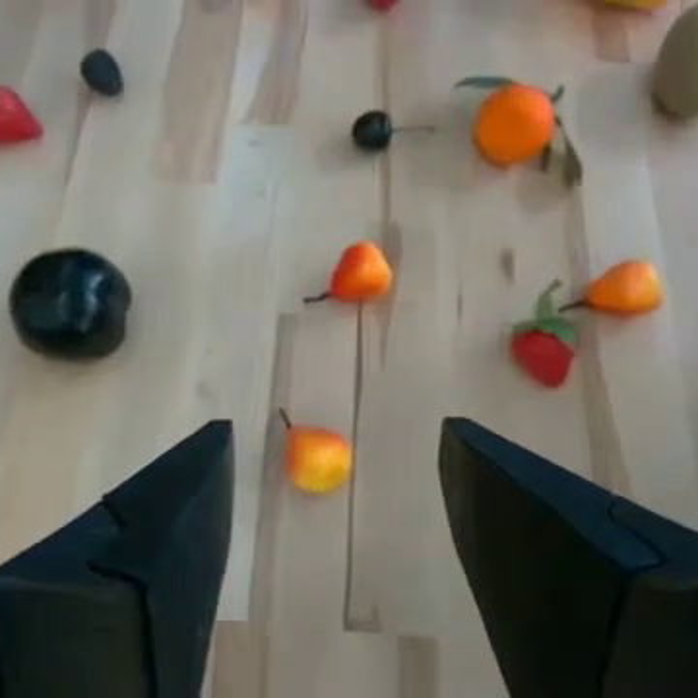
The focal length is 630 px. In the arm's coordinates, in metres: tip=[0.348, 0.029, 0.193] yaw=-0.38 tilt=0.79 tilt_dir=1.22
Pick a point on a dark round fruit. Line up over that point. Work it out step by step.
Dark round fruit: at (68, 289)
Going straight down, the gripper lands at: (324, 567)
Error right in the image ≈ -0.120 m
Error up in the image ≈ 0.119 m
Image right, in the arm's axes = (cos(yaw), sin(yaw)) = (cos(-0.38), sin(-0.38)) = (0.929, -0.371)
Image up, in the arm's axes = (-sin(yaw), cos(yaw)) = (0.371, 0.929)
Move = error right × image right + error up × image up = -0.120 × (0.929, -0.371) + 0.119 × (0.371, 0.929) = (-0.067, 0.155) m
Goal = tip + move = (0.348, 0.029) + (-0.067, 0.155) = (0.281, 0.184) m
Length of the move = √((-0.067)² + 0.155²) = 0.169 m
Lined up before moving (within 0.02 m)? 0.169 ≥ 0.02, so no
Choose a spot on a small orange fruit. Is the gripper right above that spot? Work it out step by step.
Small orange fruit: at (516, 119)
Going straight down, the gripper lands at: (324, 567)
Error right in the image ≈ 0.113 m
Error up in the image ≈ 0.240 m
Image right, in the arm's axes = (cos(yaw), sin(yaw)) = (cos(-0.38), sin(-0.38)) = (0.929, -0.371)
Image up, in the arm's axes = (-sin(yaw), cos(yaw)) = (0.371, 0.929)
Move = error right × image right + error up × image up = 0.113 × (0.929, -0.371) + 0.240 × (0.371, 0.929) = (0.194, 0.181) m
Goal = tip + move = (0.348, 0.029) + (0.194, 0.181) = (0.542, 0.210) m
Length of the move = √(0.194² + 0.181²) = 0.265 m
Lined up (within 0.02 m)? 0.265 ≥ 0.02, so no
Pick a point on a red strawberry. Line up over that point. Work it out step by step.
Red strawberry: at (4, 123)
Going straight down, the gripper lands at: (324, 567)
Error right in the image ≈ -0.185 m
Error up in the image ≈ 0.244 m
Image right, in the arm's axes = (cos(yaw), sin(yaw)) = (cos(-0.38), sin(-0.38)) = (0.929, -0.371)
Image up, in the arm's axes = (-sin(yaw), cos(yaw)) = (0.371, 0.929)
Move = error right × image right + error up × image up = -0.185 × (0.929, -0.371) + 0.244 × (0.371, 0.929) = (-0.081, 0.295) m
Goal = tip + move = (0.348, 0.029) + (-0.081, 0.295) = (0.267, 0.324) m
Length of the move = √((-0.081)² + 0.295²) = 0.306 m
Lined up before moving (within 0.02 m)? 0.306 ≥ 0.02, so no
